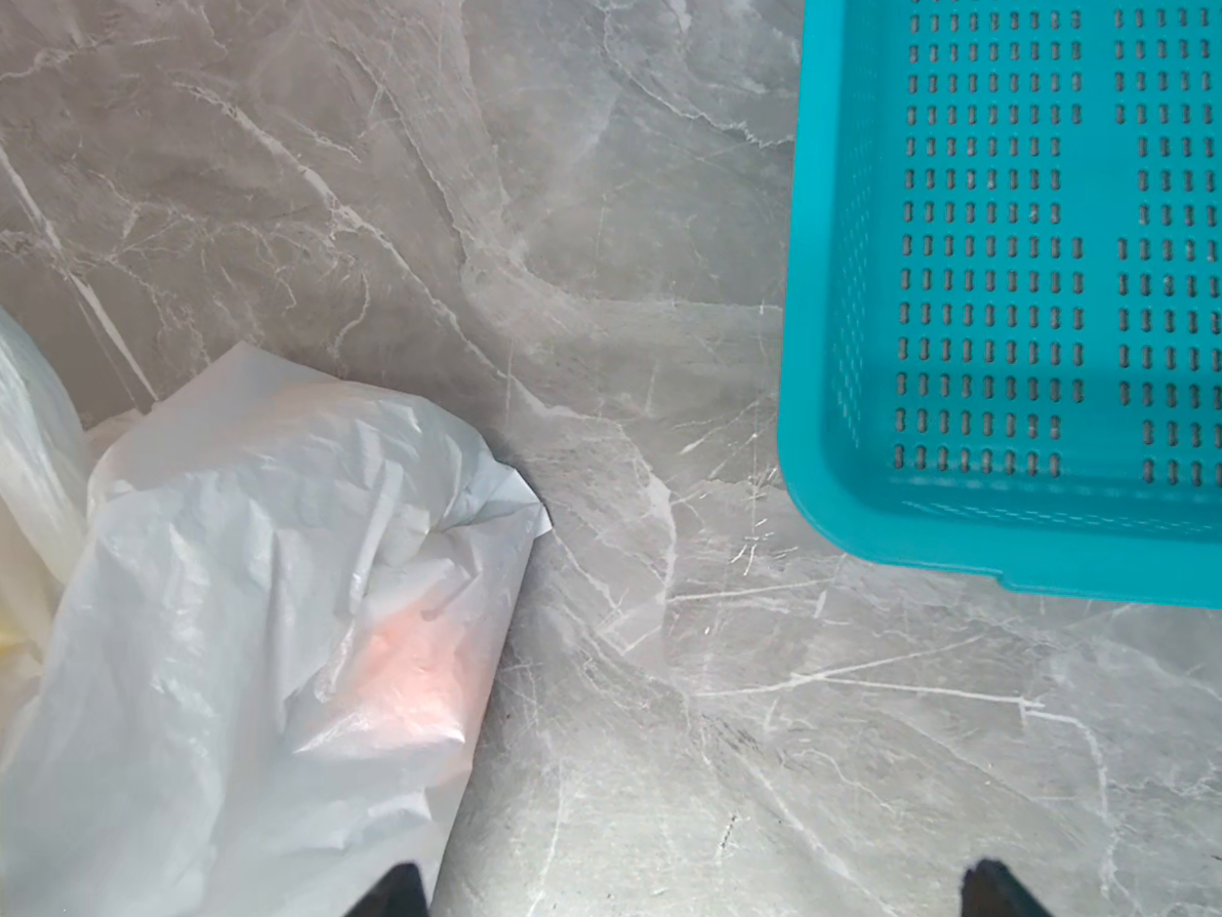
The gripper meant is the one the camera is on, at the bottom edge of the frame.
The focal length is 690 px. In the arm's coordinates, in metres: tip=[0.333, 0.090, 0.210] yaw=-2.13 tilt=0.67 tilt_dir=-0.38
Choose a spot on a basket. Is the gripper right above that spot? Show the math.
Basket: pixel (1119, 566)
Spot straight below the gripper: (754, 725)
Offset right in the image ≈ 0.102 m
Offset up in the image ≈ 0.050 m
Image right, in the arm's axes = (cos(yaw), sin(yaw)) = (cos(-2.13), sin(-2.13)) = (-0.531, -0.848)
Image up, in the arm's axes = (-sin(yaw), cos(yaw)) = (0.848, -0.531)
Move = offset right · image right + offset up · image up = 0.102 · (-0.531, -0.848) + 0.050 · (0.848, -0.531) = (-0.012, -0.113) m
Goal = tip + move = (0.333, 0.090) + (-0.012, -0.113) = (0.321, -0.023) m
Distance to move = √((-0.012)² + (-0.113)²) = 0.114 m
Lined up (within 0.02 m)? 0.114 ≥ 0.02, so no
